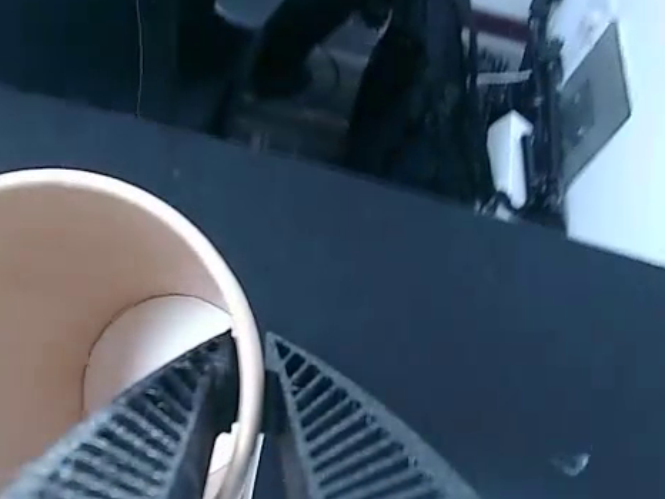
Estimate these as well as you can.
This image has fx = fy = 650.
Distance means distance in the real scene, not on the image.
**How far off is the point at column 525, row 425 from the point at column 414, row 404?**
2.7 in

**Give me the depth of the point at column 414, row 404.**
15.6 in

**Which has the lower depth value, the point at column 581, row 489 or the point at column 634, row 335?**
The point at column 581, row 489

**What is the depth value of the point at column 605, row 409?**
16.6 in

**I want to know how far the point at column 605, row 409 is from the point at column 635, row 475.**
1.6 in

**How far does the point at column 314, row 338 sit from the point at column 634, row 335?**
8.6 in

